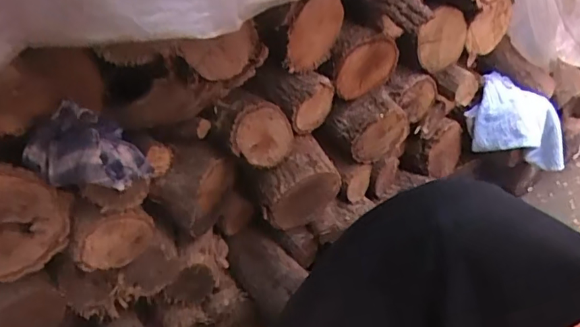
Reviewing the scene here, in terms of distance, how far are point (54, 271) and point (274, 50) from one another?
37.7 cm

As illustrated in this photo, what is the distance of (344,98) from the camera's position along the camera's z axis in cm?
72.5

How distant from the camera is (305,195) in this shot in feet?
2.247

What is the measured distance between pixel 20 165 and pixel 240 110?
9.55 inches

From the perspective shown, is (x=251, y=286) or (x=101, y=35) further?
(x=251, y=286)

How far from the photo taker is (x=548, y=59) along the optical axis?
0.899 meters

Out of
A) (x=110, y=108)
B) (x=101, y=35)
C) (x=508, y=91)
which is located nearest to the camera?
(x=101, y=35)

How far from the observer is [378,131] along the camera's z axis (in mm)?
718

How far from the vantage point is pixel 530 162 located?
2.904 feet

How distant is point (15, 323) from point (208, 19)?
0.402 m

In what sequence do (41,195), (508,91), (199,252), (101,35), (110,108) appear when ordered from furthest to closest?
(508,91) > (199,252) > (110,108) > (41,195) > (101,35)

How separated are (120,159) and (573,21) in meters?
0.741

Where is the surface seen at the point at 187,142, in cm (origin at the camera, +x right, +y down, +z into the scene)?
(-13.4, -2.8, 65.6)

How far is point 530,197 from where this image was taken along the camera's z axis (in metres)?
1.011

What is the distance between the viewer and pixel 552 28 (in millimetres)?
871

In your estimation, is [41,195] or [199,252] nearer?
[41,195]

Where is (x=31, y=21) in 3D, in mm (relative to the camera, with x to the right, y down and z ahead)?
(-177, -97, 346)

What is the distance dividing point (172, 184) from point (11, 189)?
0.568ft

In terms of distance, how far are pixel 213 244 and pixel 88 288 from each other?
16.8 cm

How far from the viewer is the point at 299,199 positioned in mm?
686

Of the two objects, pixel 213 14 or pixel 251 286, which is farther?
pixel 251 286

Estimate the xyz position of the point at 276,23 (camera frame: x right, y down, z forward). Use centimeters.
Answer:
(-1.5, -16.3, 58.9)

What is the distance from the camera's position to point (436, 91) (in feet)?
2.537
